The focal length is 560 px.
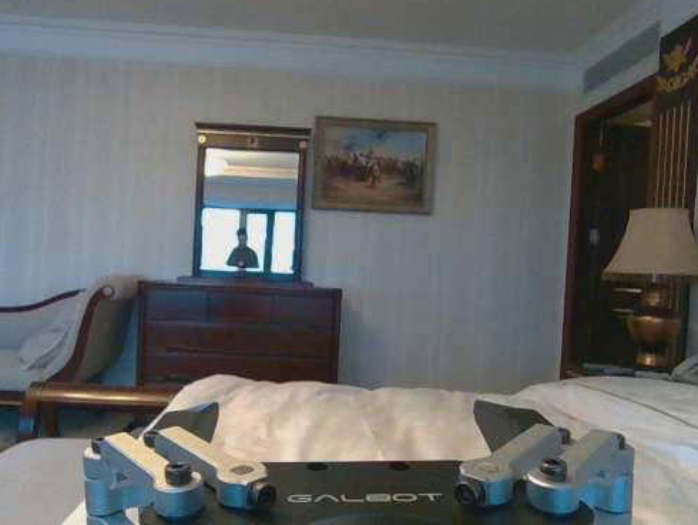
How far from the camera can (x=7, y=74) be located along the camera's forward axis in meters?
3.515

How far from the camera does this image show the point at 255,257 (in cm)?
366.9

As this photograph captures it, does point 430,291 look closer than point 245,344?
No

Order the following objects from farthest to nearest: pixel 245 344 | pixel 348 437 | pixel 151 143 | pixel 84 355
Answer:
pixel 151 143
pixel 245 344
pixel 84 355
pixel 348 437

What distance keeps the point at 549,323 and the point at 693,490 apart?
2980mm

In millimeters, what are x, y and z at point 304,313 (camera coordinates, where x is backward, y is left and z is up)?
(-3220, 260, -292)

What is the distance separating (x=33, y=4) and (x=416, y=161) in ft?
8.315

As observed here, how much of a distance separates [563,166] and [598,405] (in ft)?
9.072

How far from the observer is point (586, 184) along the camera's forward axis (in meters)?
3.792

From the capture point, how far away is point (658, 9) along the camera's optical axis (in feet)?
10.134

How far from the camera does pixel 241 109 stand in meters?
3.680

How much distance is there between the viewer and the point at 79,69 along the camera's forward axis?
3564 millimetres

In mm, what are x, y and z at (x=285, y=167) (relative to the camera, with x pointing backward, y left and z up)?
(-3686, 417, 617)

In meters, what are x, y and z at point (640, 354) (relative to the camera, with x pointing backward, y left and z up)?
(-2.613, -1.325, -0.421)

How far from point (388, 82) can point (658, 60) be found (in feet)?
5.099

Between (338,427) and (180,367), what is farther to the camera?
(180,367)

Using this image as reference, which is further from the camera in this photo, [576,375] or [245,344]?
[576,375]

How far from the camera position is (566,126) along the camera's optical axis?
12.912 feet

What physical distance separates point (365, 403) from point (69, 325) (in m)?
2.076

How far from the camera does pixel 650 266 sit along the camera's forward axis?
8.101 feet

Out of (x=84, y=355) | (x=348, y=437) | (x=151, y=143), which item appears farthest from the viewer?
(x=151, y=143)

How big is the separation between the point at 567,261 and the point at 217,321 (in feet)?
7.631

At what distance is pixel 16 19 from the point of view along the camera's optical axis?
11.363 feet
